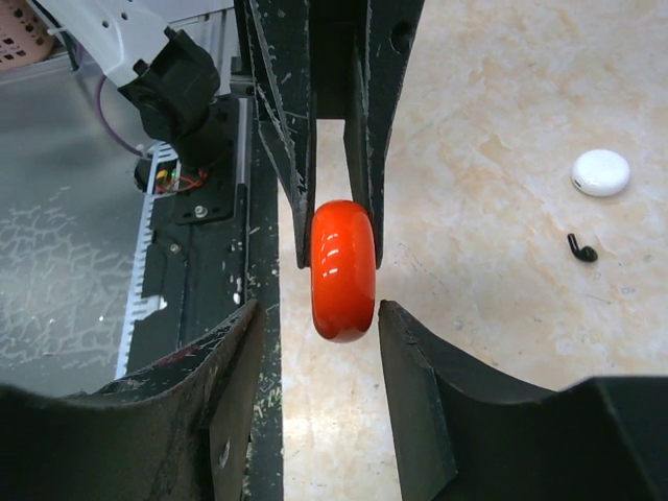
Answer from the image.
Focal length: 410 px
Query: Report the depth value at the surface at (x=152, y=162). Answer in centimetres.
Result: ~52.9 cm.
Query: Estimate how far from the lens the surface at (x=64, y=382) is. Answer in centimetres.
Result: ~40.6 cm.
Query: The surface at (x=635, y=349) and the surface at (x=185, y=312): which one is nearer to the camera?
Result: The surface at (x=635, y=349).
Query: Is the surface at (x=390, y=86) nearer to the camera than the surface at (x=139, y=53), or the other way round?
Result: The surface at (x=390, y=86).
